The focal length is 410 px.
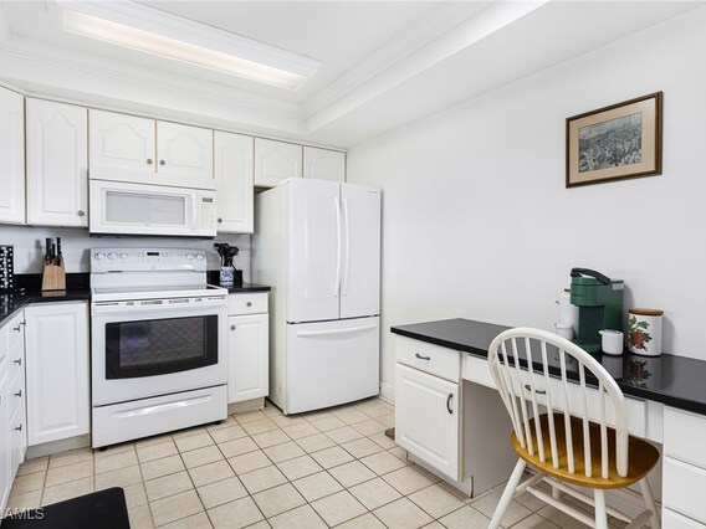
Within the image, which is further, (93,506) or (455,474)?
(455,474)

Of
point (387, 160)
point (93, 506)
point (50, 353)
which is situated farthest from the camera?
point (387, 160)

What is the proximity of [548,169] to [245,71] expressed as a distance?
2.04 m

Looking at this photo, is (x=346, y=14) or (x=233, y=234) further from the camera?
(x=233, y=234)

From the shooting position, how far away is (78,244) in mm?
3066

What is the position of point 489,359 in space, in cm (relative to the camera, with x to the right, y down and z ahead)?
(54, 38, 162)

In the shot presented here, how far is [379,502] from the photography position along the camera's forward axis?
2026 millimetres

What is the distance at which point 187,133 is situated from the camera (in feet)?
10.4

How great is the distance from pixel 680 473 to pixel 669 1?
1791 millimetres

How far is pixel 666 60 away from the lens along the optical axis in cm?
176

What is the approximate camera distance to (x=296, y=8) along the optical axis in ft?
6.94

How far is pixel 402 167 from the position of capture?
3.27 metres

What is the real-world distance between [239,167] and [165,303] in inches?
51.8

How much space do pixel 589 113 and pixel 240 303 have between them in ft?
8.34

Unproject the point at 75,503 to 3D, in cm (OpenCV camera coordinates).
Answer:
(-110, 95, 162)

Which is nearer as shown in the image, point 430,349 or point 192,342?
point 430,349

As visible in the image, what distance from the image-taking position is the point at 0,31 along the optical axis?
224 cm

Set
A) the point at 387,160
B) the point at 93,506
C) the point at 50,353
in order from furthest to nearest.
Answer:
the point at 387,160 > the point at 50,353 > the point at 93,506

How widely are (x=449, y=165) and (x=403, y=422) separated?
1.72m

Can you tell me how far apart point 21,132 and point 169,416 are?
207 centimetres

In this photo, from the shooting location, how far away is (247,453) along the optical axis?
8.31 ft

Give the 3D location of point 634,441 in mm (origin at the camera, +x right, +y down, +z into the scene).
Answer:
(1133, 713, 1623)

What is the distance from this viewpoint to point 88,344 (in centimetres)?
254
